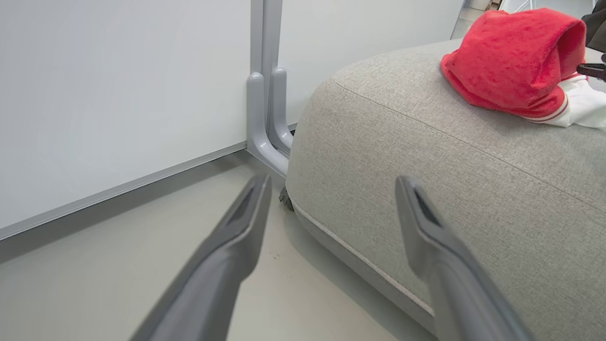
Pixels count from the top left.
Question: The point at (569,103): less than 12 cm from camera? Return a boolean.
Answer: False

Question: The seat near (521,216) vs the grey post near (263,89), which is nearer the lens?
Answer: The seat.

Question: please estimate depth for the point at (562,300)
A rough figure will do.
Answer: Around 27 cm.

Question: Depth difference? the point at (237,121) vs. the point at (376,98). A rough figure will do.
Answer: Around 30 cm.

Question: closer one? the point at (7,192) / the point at (458,284)
Answer: The point at (458,284).

Question: The point at (341,179) is how far from the camera? A rough figure will do.
Answer: Around 42 cm.

Question: I want to know how far the seat near (521,216) is from the grey post near (263,89). A rough figure will do.
Answer: Around 55 cm.

